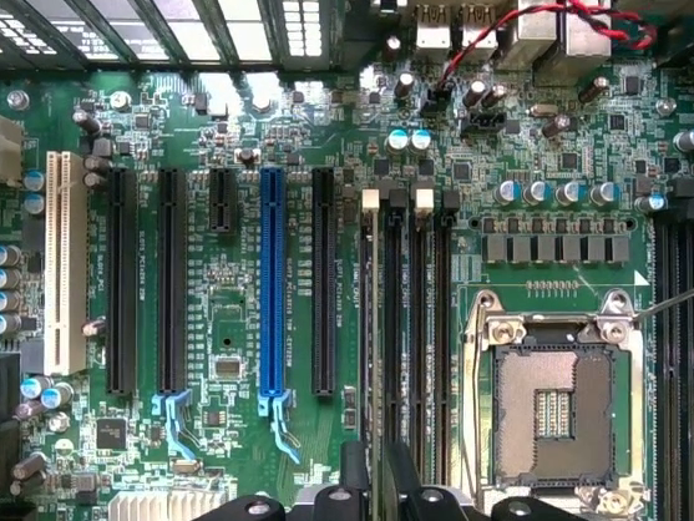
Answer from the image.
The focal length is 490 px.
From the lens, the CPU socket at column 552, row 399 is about 20.3 centimeters away.
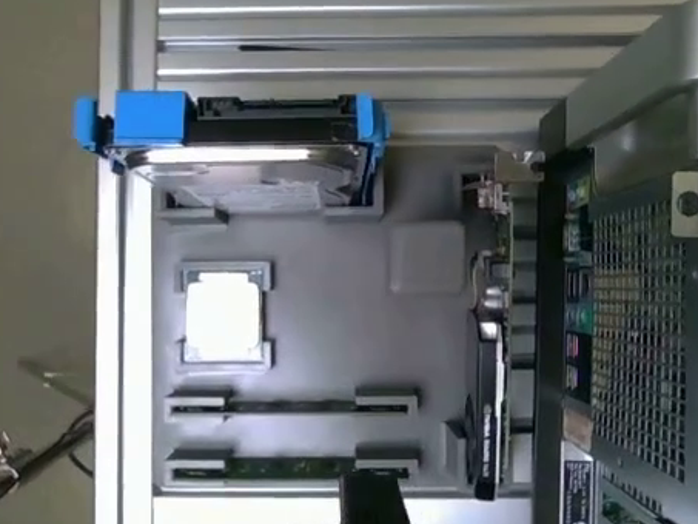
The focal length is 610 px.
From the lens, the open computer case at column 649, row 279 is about 26.4 centimeters away.
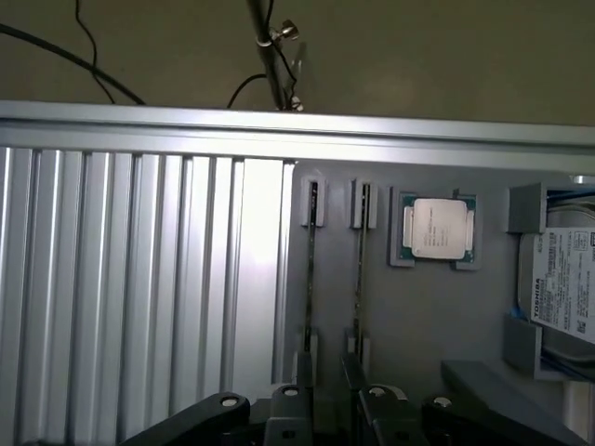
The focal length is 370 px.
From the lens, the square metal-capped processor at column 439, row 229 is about 25.4 centimeters away.
